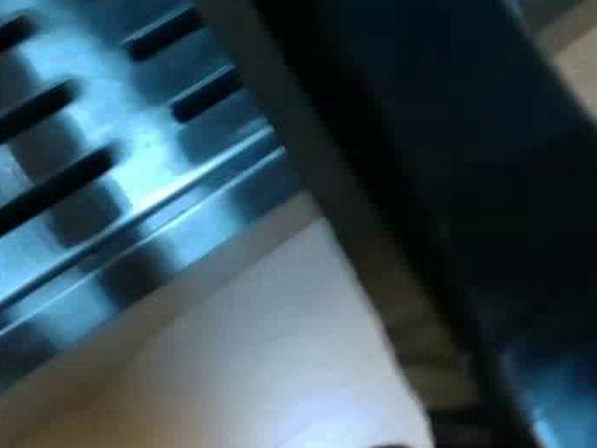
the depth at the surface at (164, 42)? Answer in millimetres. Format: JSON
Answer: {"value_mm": 241}
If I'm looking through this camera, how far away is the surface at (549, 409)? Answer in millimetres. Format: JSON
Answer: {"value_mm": 86}
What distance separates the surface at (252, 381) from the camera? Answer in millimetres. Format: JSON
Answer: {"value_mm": 284}
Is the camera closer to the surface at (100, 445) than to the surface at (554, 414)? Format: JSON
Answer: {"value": false}
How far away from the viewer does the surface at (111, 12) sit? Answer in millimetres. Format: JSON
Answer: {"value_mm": 239}
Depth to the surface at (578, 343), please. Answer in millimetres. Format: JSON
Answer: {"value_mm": 87}
